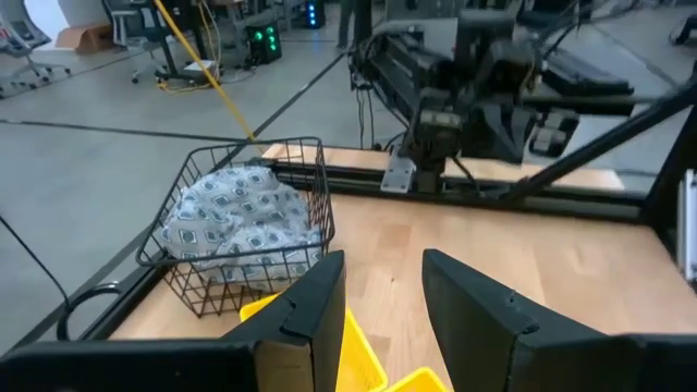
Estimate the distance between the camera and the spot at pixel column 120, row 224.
6.5ft.
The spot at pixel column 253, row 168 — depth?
1.9ft.
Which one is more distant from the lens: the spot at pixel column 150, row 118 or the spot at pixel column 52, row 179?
The spot at pixel column 150, row 118.
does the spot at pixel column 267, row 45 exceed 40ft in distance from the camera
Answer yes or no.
No.
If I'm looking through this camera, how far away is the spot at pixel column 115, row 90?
13.3ft.
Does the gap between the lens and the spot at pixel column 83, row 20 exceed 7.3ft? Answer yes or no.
Yes.
